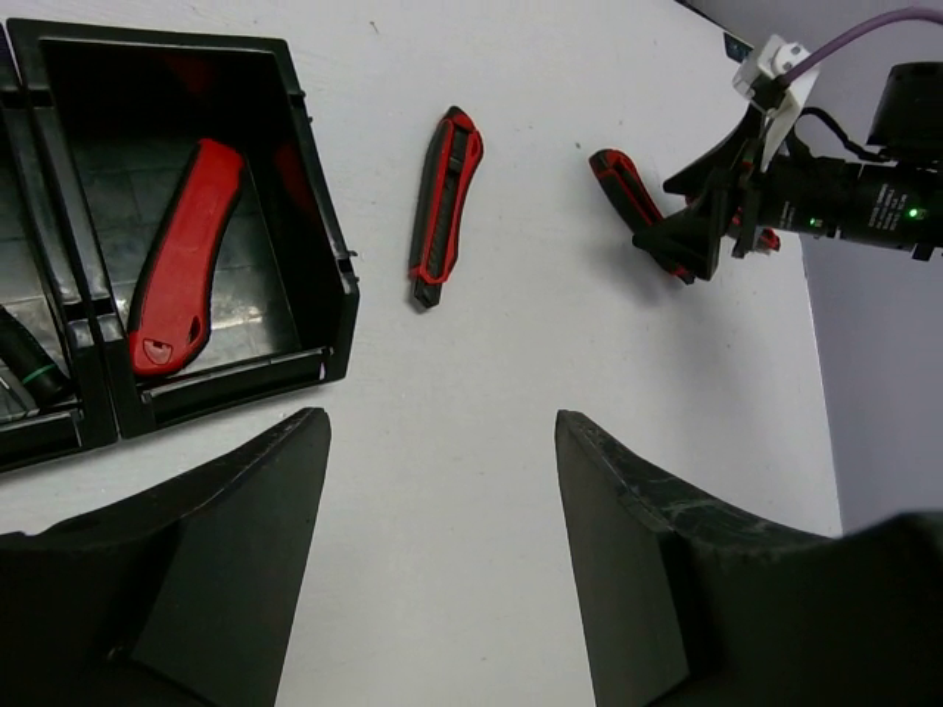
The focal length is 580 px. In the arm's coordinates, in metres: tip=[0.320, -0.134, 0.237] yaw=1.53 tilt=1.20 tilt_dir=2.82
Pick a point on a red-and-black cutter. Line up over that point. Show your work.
Red-and-black cutter: at (457, 148)
Spot straight below the gripper: (230, 460)
Error right in the image ~ 0.133 m
Error up in the image ~ 0.230 m
Image right, in the arm's axes = (cos(yaw), sin(yaw)) = (cos(1.53), sin(1.53)) = (0.041, 0.999)
Image up, in the arm's axes = (-sin(yaw), cos(yaw)) = (-0.999, 0.041)
Move = error right * image right + error up * image up = 0.133 * (0.041, 0.999) + 0.230 * (-0.999, 0.041) = (-0.224, 0.142) m
New position = tip + move = (0.320, -0.134) + (-0.224, 0.142) = (0.096, 0.008) m
Length of the move = sqrt((-0.224)**2 + 0.142**2) = 0.265 m
Lined up to begin with (within 0.02 m)? 0.265 >= 0.02, so no
